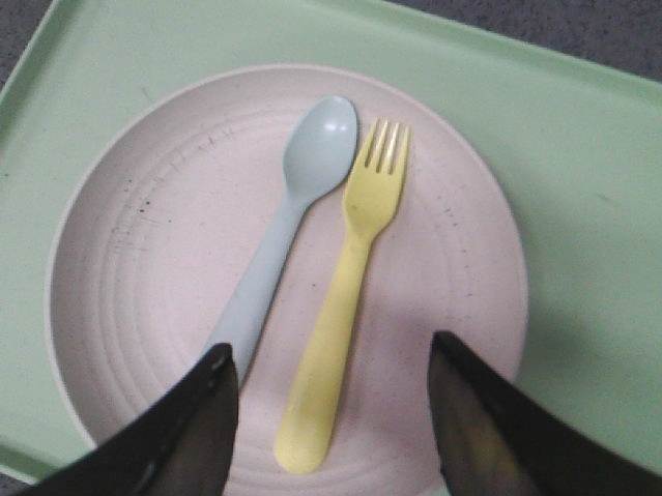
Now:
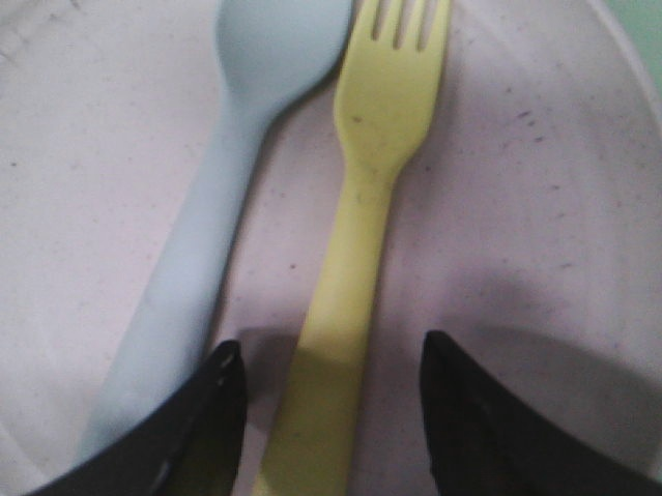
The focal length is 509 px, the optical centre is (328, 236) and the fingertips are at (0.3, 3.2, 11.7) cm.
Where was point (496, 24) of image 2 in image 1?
[432, 162]
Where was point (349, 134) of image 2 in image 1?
[349, 214]
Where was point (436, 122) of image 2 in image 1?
[398, 211]
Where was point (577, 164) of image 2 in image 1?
[474, 238]
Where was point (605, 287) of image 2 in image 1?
[489, 306]
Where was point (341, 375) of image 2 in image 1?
[339, 343]
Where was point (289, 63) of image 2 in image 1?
[320, 176]
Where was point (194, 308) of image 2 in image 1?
[260, 302]
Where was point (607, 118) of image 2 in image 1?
[487, 215]
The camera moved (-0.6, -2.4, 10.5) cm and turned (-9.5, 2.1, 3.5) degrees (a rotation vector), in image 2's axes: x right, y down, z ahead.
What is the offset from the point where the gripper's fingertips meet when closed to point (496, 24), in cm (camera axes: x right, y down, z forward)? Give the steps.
In image 1: (432, 162)
Lens distortion: small
With the camera's turn undone = (432, 162) rotated by (9.5, -2.1, -3.5) degrees = (409, 68)
Disparity in x = 409 - 496 = -87 px
Pixels from centre = 409 - 328 = 81 px
Depth = (focal length · move right - pixels from centre · move ahead) / disparity = (509 · (-0.6) - 81 · 10.5) / (-87) = (-305.4 - 850.5) / (-87) = -1155.9 / (-87) = 13.3 cm
Right of the camera = (x - centre x) · depth / focal length = (496 - 328) · 13.3 / 509 = 4.4 cm
Down from the camera = (y - centre y) · depth / focal length = (24 - 236) · 13.3 / 509 = -5.5 cm
From the fingertips = (right, down, depth) - fingertips = (4.4, -5.5, 13.3) - (0.3, 3.2, 11.7) = (4.1, -8.7, 1.6) cm
Would closing now pinch that exact spot? no
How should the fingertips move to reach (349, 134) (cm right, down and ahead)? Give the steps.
In image 1: (349, 214)
Lens distortion: small
With the camera's turn undone = (349, 214) rotated by (9.5, -2.1, -3.5) degrees = (327, 127)
Disparity in x = 327 - 349 = -22 px
Pixels from centre = 327 - 328 = -1 px
Depth = (focal length · move right - pixels from centre · move ahead) / disparity = (509 · (-0.6) - (-1) · 10.5) / (-22) = (-305.4 - (-10.5)) / (-22) = -294.9 / (-22) = 13.4 cm
Right of the camera = (x - centre x) · depth / focal length = (349 - 328) · 13.4 / 509 = 0.6 cm
Down from the camera = (y - centre y) · depth / focal length = (134 - 236) · 13.4 / 509 = -2.7 cm
From the fingertips = (right, down, depth) - fingertips = (0.6, -2.7, 13.4) - (0.3, 3.2, 11.7) = (0.3, -5.9, 1.7) cm
Would closing now pinch that exact spot? no
